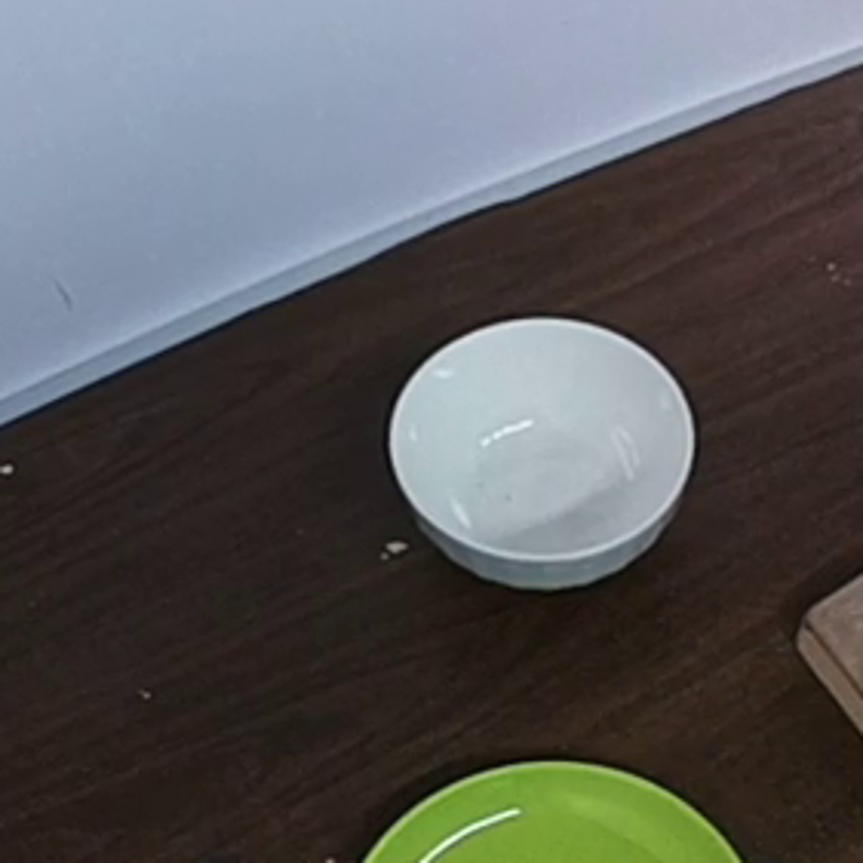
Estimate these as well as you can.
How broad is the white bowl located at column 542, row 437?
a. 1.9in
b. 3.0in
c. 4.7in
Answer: c
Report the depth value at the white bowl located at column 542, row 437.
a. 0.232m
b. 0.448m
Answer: b
